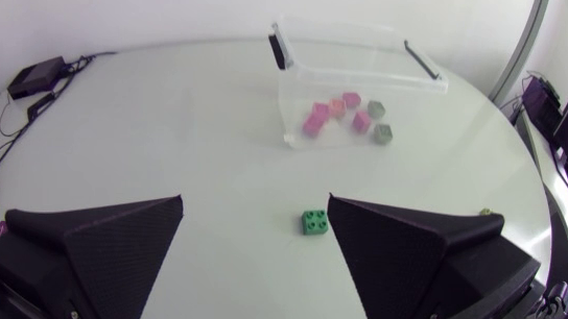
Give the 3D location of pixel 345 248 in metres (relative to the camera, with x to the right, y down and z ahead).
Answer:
(0.027, 0.039, 0.095)

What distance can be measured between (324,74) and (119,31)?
0.642m

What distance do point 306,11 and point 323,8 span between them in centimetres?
5.2

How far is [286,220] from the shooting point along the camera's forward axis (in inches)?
13.45

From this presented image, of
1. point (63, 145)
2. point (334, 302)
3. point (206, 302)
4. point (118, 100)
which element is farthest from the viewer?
point (118, 100)

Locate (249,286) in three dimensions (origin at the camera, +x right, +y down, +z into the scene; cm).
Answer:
(-4.1, 16.8, 27.9)

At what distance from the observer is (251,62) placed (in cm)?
56.2

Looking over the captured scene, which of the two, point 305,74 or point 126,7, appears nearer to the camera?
point 305,74

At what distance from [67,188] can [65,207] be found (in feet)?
0.136

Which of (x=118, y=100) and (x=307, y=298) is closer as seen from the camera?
(x=307, y=298)

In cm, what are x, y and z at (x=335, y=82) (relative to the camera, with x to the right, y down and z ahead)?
(6.4, -9.1, 26.9)

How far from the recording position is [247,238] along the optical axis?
31.8 centimetres

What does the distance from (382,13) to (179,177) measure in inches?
29.35

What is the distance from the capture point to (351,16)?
0.612 metres

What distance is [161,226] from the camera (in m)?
0.082

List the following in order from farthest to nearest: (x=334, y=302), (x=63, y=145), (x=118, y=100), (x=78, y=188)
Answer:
(x=118, y=100), (x=63, y=145), (x=78, y=188), (x=334, y=302)

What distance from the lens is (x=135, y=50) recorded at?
1.826 feet

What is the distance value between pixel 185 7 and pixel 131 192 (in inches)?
19.91

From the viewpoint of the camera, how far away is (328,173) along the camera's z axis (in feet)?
1.311

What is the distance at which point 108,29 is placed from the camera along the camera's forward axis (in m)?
0.479

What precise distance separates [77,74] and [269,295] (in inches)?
29.84

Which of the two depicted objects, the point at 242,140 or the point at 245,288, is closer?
the point at 245,288

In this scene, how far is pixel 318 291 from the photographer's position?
28.6cm
